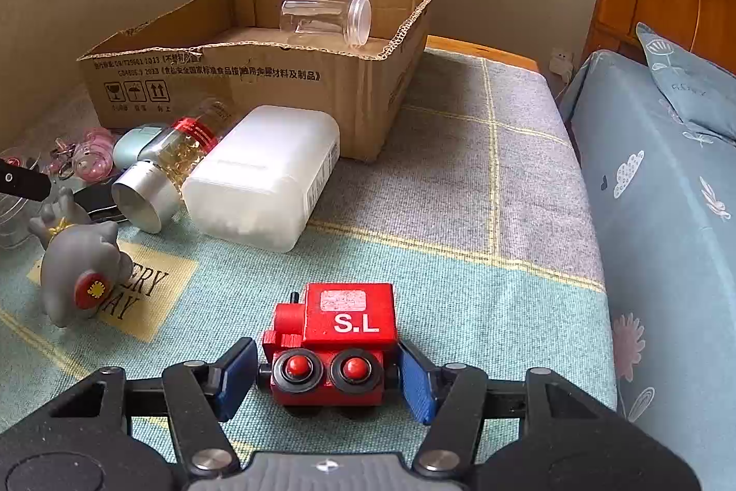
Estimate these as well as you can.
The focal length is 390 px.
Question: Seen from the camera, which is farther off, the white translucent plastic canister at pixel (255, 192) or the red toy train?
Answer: The white translucent plastic canister

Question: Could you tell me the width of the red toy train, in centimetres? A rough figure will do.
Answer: 5 cm

